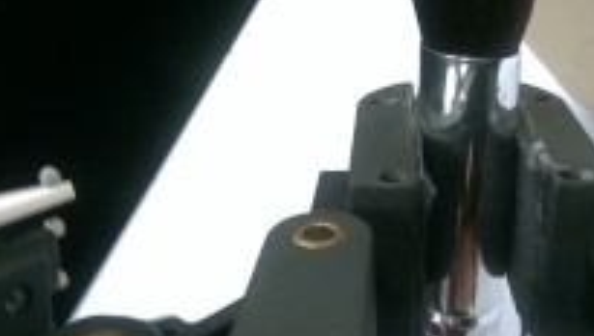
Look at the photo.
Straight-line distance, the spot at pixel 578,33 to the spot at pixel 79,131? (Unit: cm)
103.8
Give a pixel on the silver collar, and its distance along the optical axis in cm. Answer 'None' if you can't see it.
467,172, 8.9 centimetres
